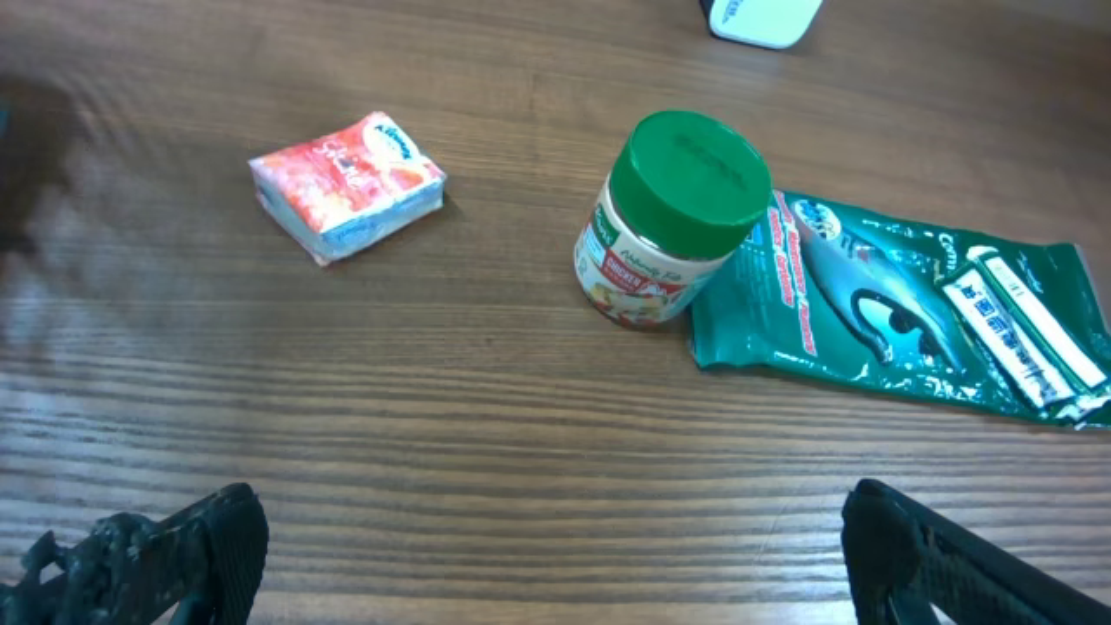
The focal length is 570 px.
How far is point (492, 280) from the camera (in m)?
0.281
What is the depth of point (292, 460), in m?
0.216
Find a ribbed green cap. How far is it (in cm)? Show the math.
Position in the image: (688, 179)
Edges: (627, 144), (753, 224)
Size in the image = √((753 − 627)² + (224 − 144)²) = 149 px
Real size ≈ 6.0 cm
Depth = focal length × real size / size in the image = 570 × 6.0 / 149 = 23.0 cm
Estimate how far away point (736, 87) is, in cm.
42.6
